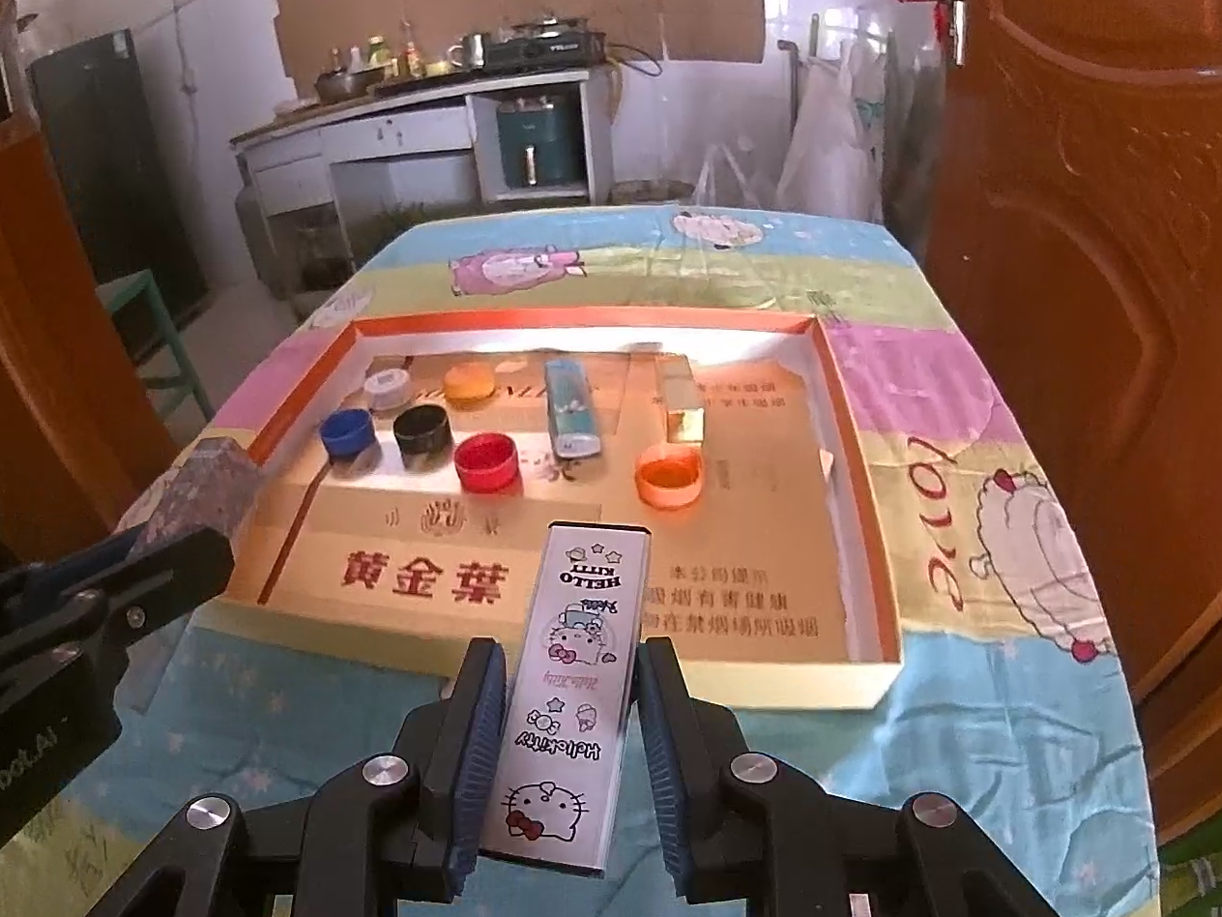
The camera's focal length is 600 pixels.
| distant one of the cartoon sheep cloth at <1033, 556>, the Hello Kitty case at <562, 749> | cartoon sheep cloth |
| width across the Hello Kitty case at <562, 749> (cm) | 2.3 |
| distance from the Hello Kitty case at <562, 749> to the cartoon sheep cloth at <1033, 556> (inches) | 9.7 |
